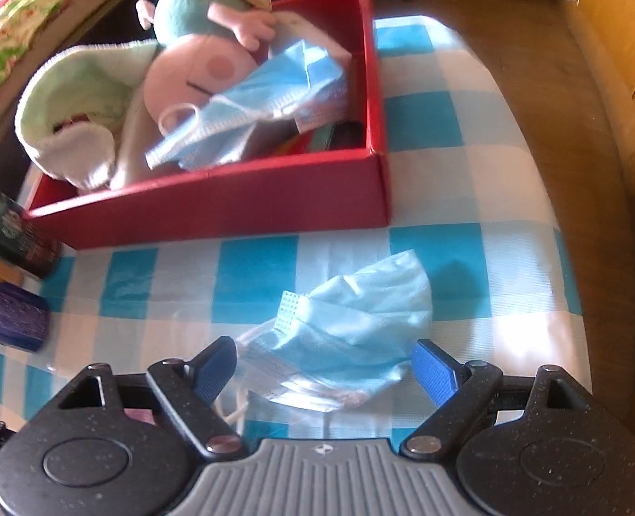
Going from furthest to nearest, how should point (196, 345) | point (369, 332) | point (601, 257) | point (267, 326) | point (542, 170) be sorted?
point (542, 170), point (601, 257), point (196, 345), point (267, 326), point (369, 332)

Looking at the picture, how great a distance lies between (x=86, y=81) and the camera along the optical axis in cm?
17.6

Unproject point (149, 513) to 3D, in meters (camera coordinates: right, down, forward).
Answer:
(-0.026, 0.038, 0.036)

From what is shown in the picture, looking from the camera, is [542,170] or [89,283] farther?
[542,170]

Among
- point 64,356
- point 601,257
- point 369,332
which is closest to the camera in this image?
point 369,332

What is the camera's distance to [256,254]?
20.9 centimetres

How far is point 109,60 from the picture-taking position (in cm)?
17.3

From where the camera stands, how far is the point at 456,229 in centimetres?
18.2

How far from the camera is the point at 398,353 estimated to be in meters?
0.15

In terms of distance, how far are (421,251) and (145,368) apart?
0.19m

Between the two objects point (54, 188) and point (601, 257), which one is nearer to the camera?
point (54, 188)

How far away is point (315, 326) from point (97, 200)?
0.15m

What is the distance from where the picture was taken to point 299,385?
0.533 feet

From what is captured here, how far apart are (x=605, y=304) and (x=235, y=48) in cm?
53.7

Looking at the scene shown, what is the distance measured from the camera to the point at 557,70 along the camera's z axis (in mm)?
528

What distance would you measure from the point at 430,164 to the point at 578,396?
6.59 inches

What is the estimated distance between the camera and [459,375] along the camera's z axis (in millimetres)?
89

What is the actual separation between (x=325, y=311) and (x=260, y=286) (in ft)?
0.19

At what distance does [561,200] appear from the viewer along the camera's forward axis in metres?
0.43

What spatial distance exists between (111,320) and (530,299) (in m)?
0.28

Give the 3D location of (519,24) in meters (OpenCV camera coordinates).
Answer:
(0.517, -0.609, 0.607)

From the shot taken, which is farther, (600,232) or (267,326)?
(600,232)

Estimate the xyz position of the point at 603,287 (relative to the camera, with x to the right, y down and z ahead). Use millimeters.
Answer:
(419, 41, 367)
